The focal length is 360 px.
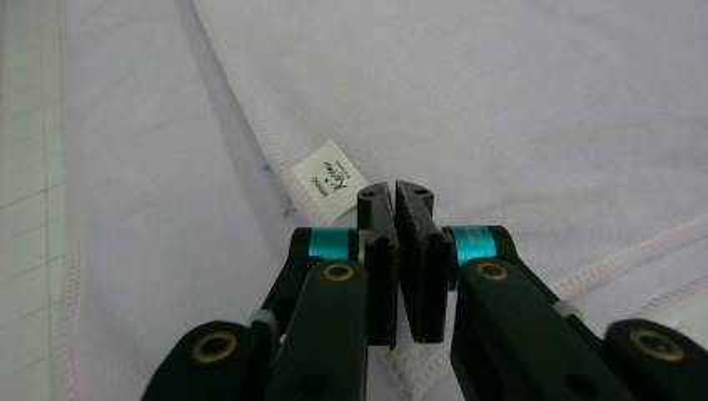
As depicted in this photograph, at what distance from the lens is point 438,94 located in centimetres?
17.3

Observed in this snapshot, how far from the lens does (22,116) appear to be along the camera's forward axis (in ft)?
0.62

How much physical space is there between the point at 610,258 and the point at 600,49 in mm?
113

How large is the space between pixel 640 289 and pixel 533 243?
0.117 ft

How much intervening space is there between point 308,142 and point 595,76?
0.14m

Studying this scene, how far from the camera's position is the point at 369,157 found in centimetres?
15.8

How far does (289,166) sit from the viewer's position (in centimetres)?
15.9

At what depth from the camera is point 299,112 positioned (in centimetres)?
17.5

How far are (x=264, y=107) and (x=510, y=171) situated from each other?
11.7 centimetres

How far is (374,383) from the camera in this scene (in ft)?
0.30

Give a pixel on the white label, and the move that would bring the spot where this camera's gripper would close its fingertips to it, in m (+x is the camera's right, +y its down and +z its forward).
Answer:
(328, 179), offset (-0.020, -0.015, 0.042)

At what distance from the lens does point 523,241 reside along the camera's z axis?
13.3cm

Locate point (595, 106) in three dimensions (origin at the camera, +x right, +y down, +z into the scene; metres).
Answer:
(0.109, -0.042, 0.162)

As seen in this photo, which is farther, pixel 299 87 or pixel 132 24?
pixel 132 24

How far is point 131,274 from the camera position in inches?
5.50

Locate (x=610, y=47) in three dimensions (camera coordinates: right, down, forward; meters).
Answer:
(0.128, -0.076, 0.179)

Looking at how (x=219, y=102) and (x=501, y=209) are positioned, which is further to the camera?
(x=219, y=102)

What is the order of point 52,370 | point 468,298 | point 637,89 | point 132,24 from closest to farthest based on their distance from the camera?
1. point 468,298
2. point 52,370
3. point 637,89
4. point 132,24
